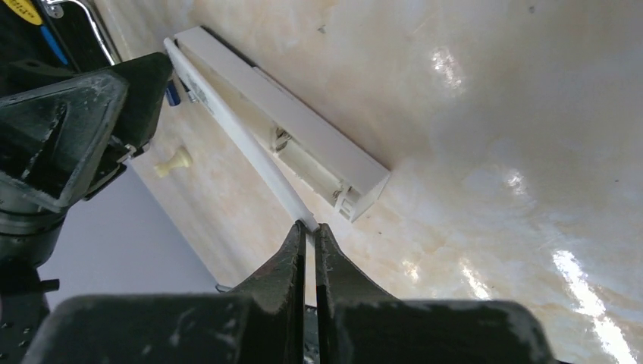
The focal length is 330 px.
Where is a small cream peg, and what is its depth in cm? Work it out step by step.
Pixel: (181, 159)
Opposite edges: (158, 176), (188, 153)
Apparent size = √((188 − 158)² + (176 − 153)²) = 38 px
Real size ≈ 4.1 cm
Distance = focal length × real size ÷ apparent size = 330 × 4.1 ÷ 38 = 35.6 cm
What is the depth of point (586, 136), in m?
0.095
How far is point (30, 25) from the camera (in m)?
0.467
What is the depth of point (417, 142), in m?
0.140
